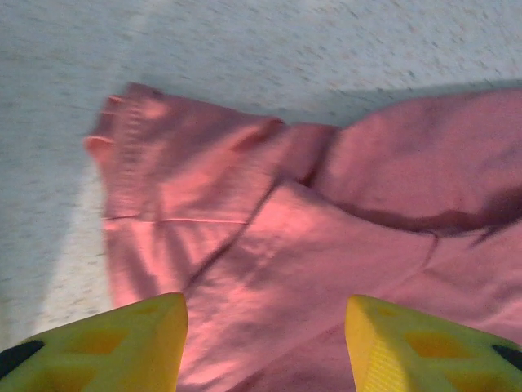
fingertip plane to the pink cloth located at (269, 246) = 96 millimetres
